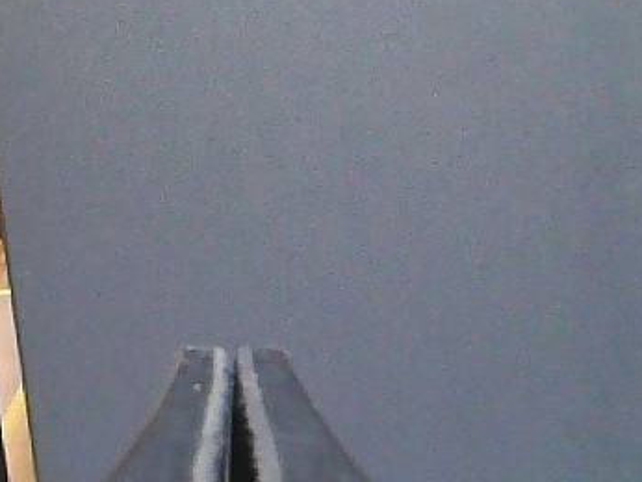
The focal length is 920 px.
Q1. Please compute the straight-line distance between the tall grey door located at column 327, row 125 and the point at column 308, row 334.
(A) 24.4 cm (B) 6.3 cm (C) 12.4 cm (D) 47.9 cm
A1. C

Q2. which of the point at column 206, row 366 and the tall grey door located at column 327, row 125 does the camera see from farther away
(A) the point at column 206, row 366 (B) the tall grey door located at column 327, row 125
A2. B

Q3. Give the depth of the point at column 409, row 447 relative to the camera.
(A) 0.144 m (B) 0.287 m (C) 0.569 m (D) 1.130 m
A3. C

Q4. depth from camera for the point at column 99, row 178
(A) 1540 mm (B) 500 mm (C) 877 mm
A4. B

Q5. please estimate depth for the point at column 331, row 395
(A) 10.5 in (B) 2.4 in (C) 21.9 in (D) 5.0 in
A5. C

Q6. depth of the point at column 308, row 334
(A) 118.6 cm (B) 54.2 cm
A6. B

